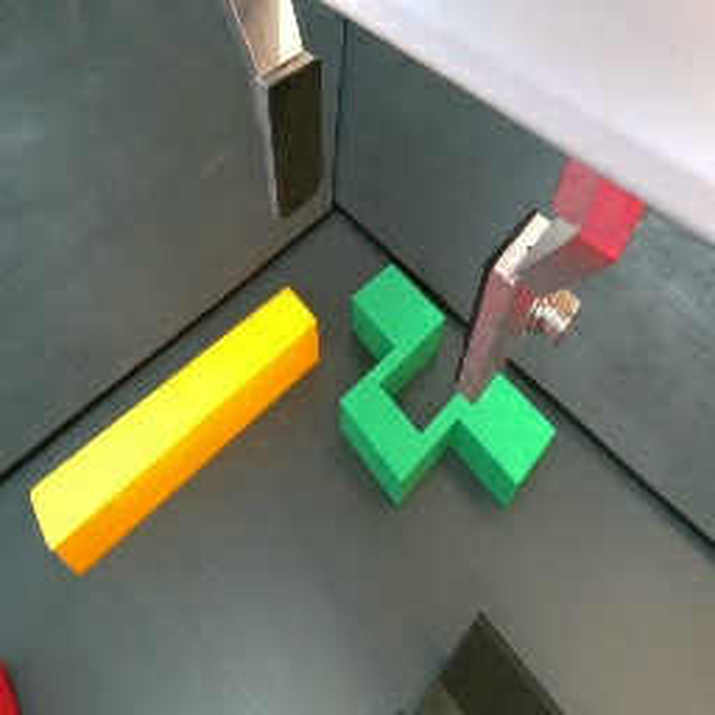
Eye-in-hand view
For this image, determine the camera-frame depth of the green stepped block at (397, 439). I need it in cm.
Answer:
29 cm.
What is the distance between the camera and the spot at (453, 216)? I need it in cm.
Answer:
Around 35 cm.
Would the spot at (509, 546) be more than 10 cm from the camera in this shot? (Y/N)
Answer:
Y
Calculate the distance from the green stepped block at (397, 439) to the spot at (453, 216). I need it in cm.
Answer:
Approximately 15 cm.
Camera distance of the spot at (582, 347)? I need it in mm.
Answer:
Roughly 317 mm from the viewpoint.
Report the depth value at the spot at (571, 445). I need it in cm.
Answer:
About 32 cm from the camera.
